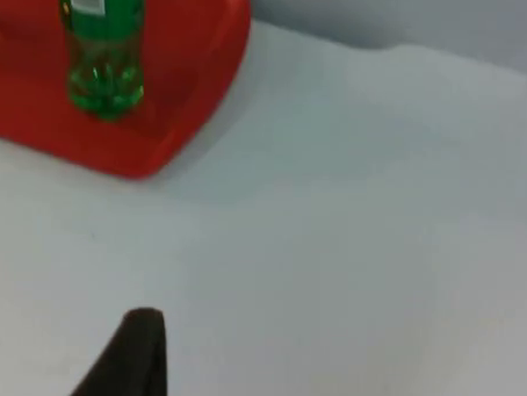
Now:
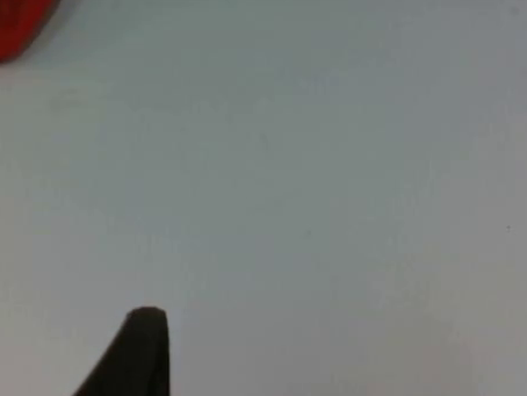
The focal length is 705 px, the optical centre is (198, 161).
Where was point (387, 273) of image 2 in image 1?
out of view
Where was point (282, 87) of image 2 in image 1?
[421, 324]
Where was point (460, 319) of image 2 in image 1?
out of view
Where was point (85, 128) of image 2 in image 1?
[198, 297]
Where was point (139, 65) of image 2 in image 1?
[273, 235]
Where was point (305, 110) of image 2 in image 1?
[440, 366]
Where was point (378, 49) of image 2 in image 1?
out of view
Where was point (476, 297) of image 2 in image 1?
out of view
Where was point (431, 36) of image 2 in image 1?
out of view
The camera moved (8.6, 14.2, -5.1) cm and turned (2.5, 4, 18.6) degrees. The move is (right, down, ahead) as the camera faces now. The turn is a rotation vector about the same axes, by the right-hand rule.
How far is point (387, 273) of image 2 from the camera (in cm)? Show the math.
Match in image 1: out of view, so can't triangulate
Depth by eye ≈ 43.9 cm
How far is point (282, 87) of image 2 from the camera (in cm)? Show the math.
Match in image 1: (421, 324)
Lens distortion: small
With the camera's turn undone = (421, 324) rotated by (-2.5, -4, -18.6) degrees = (415, 281)
Shift in y = 281 − 87 = 194 px
Pixels from centre = 281 − 161 = 120 px
Depth = (focal length × move down − pixels from centre × move ahead) ÷ shift = (705 × 14.2 − 120 × (-5.1)) ÷ 194 = (10011 − (-612)) ÷ 194 = 10623 ÷ 194 = 54.8 cm
